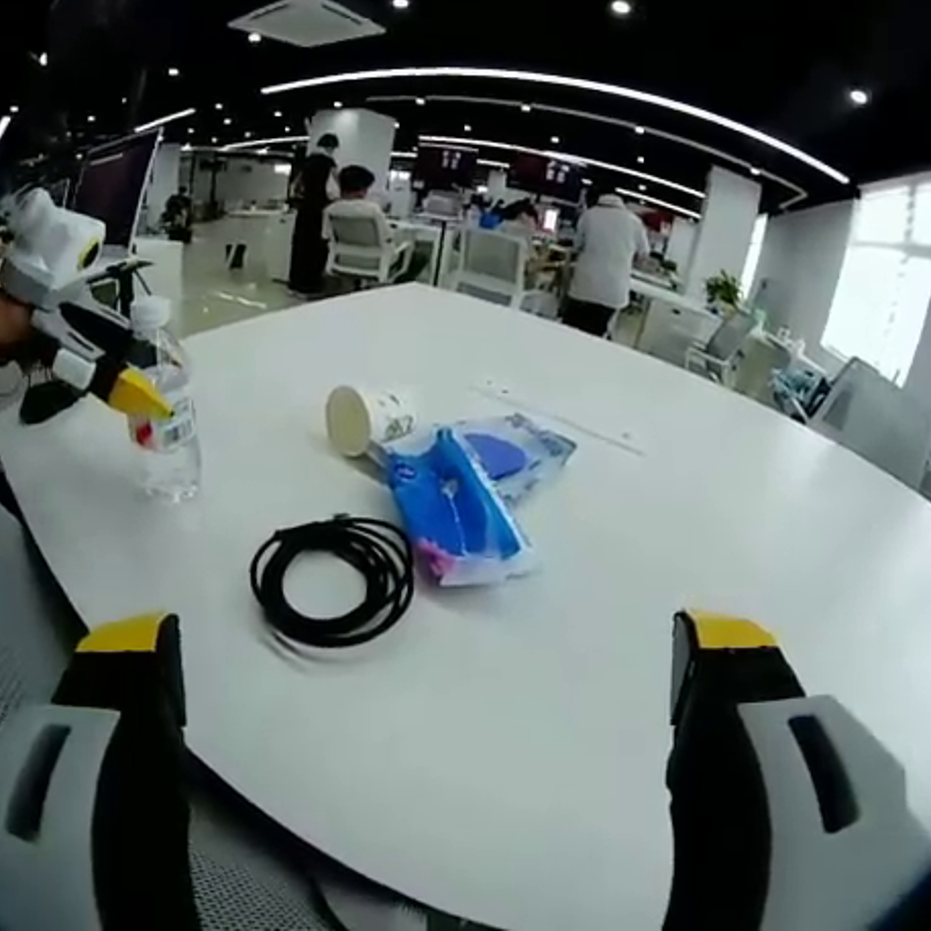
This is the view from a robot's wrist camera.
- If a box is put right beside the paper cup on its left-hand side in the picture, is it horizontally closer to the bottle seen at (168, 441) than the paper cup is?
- yes
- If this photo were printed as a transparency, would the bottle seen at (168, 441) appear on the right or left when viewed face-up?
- left
